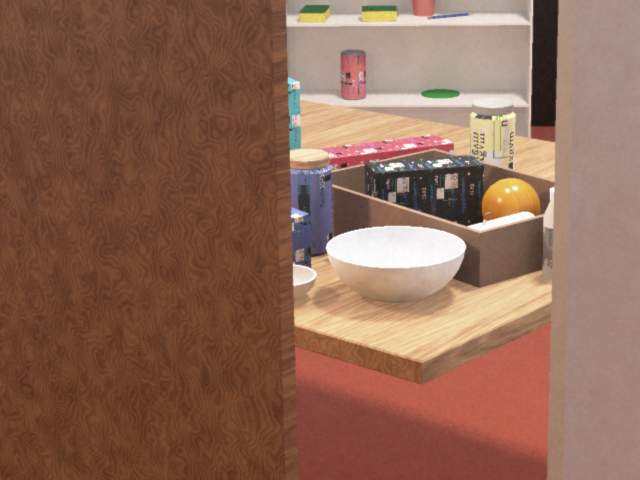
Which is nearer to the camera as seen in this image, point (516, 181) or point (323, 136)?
point (516, 181)

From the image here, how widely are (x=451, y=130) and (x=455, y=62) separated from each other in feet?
4.259

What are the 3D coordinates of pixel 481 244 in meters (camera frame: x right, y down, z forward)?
(0.209, 0.006, 2.060)

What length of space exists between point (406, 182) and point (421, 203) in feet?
0.131

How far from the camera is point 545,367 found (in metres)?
3.444

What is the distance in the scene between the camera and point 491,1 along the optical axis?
13.599 ft

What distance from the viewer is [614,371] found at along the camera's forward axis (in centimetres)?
176.3

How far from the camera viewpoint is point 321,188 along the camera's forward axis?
2.189 metres

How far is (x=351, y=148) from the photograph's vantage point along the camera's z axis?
2506mm

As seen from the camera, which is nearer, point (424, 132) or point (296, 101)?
point (296, 101)

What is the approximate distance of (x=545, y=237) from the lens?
2.096m

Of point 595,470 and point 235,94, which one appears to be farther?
point 595,470

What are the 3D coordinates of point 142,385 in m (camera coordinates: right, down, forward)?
(-0.200, 0.164, 1.791)

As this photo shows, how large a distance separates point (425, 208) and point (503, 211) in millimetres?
122

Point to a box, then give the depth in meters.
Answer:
(431, 186), 2.287 meters

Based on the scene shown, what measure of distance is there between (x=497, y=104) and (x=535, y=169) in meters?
0.258

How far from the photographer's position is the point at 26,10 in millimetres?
1772

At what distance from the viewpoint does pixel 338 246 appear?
6.849ft
